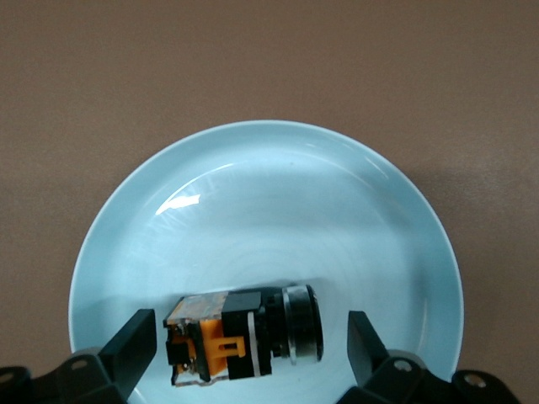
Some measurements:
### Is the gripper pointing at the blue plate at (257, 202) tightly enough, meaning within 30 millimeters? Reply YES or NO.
NO

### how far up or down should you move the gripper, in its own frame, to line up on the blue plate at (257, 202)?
up: 63 millimeters

